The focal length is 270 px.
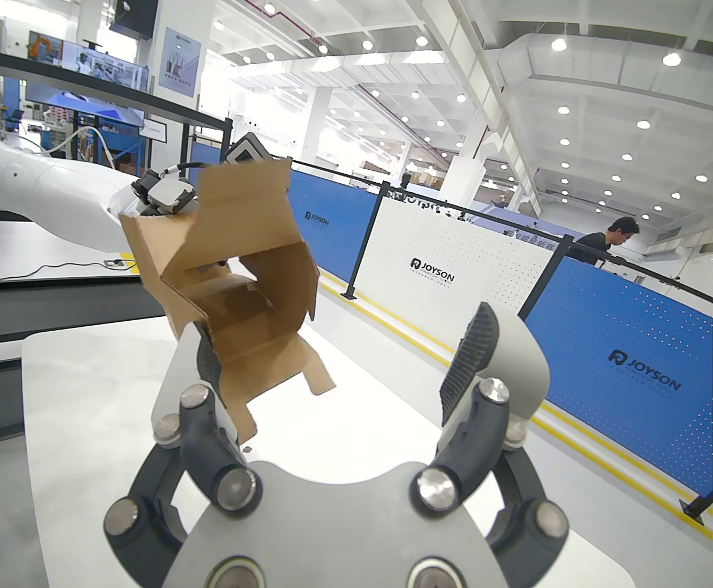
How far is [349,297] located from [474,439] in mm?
2483

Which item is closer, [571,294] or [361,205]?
[571,294]

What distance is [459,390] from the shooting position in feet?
0.28

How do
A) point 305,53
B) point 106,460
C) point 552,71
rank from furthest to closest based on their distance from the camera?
point 305,53 > point 552,71 > point 106,460

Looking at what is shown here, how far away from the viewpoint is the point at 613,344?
1.46 meters

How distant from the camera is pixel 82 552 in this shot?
0.795 feet

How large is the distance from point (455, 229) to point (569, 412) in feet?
4.51

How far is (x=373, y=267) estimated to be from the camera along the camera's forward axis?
2417 millimetres

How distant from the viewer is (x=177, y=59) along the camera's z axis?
3.01m

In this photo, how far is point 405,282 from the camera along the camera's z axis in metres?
2.23

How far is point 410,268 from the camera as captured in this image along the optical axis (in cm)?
217.7

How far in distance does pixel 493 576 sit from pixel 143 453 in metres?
0.47

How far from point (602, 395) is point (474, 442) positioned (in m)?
2.14

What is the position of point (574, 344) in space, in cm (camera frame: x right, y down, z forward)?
(136.7, 32.8, 157.8)

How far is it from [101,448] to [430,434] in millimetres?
539

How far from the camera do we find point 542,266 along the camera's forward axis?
1.63 metres

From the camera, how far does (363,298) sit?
253.1cm

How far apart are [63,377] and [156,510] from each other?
548 millimetres

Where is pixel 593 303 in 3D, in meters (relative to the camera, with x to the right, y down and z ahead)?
(1.433, 0.074, 1.507)

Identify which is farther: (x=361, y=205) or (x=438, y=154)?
(x=438, y=154)

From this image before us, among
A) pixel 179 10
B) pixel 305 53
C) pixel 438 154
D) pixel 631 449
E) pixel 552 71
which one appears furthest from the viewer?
pixel 438 154

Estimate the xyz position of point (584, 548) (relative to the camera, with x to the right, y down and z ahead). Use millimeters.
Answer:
(385, 419, 390)

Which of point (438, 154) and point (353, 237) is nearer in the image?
point (353, 237)
